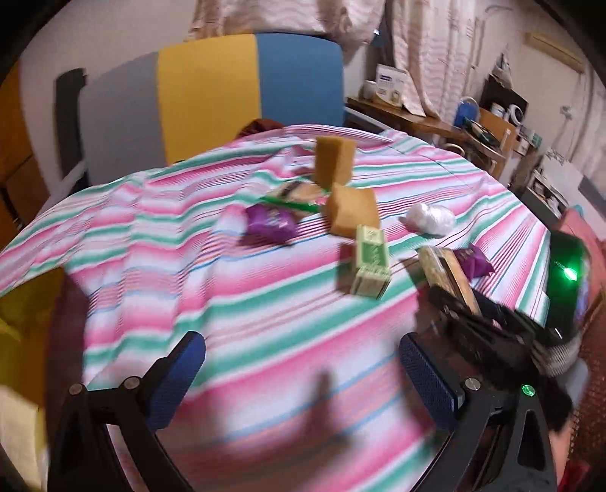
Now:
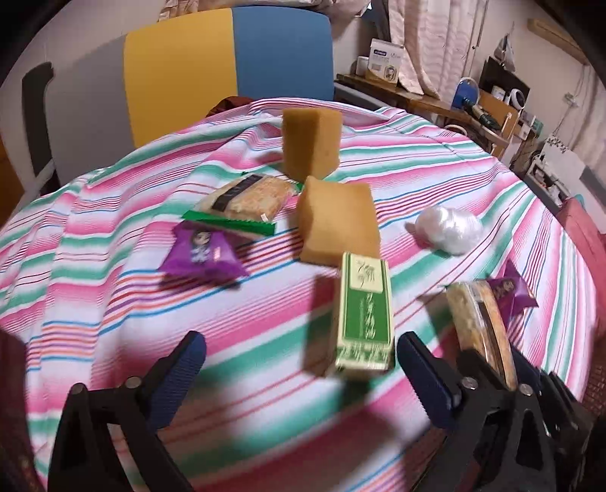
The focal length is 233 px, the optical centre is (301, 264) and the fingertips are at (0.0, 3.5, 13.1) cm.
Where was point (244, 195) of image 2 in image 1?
[297, 190]
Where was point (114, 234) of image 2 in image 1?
[185, 214]
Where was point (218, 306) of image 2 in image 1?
[281, 256]
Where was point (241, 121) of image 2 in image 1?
[278, 142]
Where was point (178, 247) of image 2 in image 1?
[256, 217]
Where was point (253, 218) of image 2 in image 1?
[306, 203]
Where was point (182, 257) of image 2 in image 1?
[261, 222]
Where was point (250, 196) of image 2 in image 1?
[301, 191]
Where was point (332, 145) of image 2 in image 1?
[349, 163]
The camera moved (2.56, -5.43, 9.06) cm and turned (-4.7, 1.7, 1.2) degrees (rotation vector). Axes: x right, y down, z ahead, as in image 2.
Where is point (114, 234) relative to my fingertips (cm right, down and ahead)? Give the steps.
In image 1: (185, 214)
Lens distortion: too large to triangulate
Depth ≈ 18.0 cm
Right of the camera ≈ -19.1 cm
Down from the camera ≈ -3.1 cm
From the fingertips = (right, down, depth) − fingertips = (-19.1, -3.1, 18.0) − (0.0, 3.5, 13.1) = (-19.1, -6.6, 4.9) cm
Would the fingertips close on that exact spot? no
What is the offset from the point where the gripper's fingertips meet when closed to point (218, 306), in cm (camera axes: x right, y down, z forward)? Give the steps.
In image 1: (281, 256)
Lens distortion: small
Without the rotation = (281, 256) rotated by (4.7, -1.7, -1.2) degrees = (274, 237)
Disparity in y = 237 − 306 = -69 px
Pixels from centre = 237 − 264 = -27 px
Depth = (focal length × move down − pixels from centre × move ahead) ÷ disparity = (233 × (-5.43) − (-27) × 9.06) ÷ (-69) = (-1265.19 − (-244.62)) ÷ (-69) = -1020.57 ÷ (-69) = 14.8 cm
Right of the camera ≈ -5.5 cm
Down from the camera ≈ 2.8 cm
From the fingertips = (right, down, depth) − fingertips = (-5.5, 2.8, 14.8) − (0.0, 3.5, 13.1) = (-5.5, -0.7, 1.7) cm
Would the fingertips close on that exact spot? no
